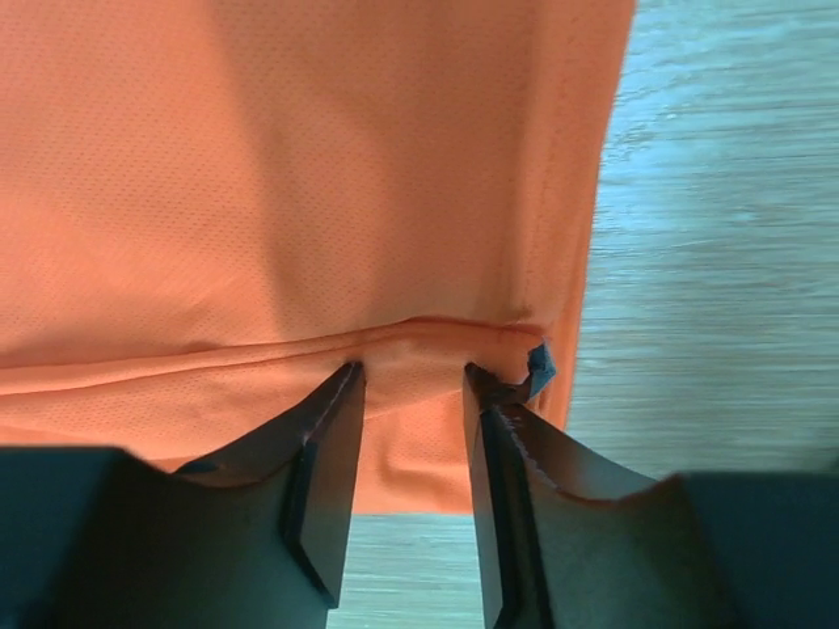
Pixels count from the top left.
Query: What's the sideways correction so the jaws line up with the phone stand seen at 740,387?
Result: no phone stand in view
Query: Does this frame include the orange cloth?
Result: yes
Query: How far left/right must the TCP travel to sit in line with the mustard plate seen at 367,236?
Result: no mustard plate in this image
